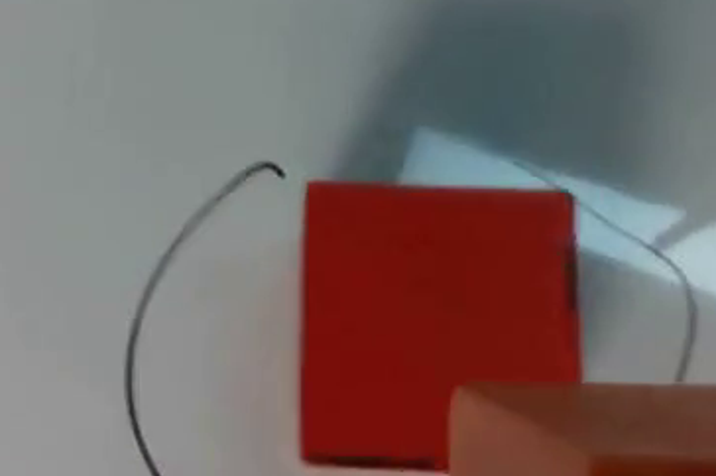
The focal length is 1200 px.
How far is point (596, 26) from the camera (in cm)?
28.0
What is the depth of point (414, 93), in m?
0.278
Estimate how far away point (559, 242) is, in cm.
21.2
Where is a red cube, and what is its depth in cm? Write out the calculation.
Pixel: (437, 319)
Endpoints: (302, 324), (581, 330)
Span in pixels = √((581 − 302)² + (330 − 324)²) = 279 px
Real span ≈ 4.9 cm
Depth = focal length × real span / span in pixels = 1200 × 4.9 / 279 = 21.1 cm
